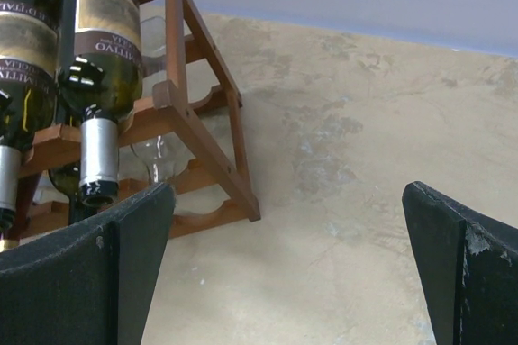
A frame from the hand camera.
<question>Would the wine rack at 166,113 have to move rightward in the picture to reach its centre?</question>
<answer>yes</answer>
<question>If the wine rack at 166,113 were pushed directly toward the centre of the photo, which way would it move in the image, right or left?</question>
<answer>right</answer>
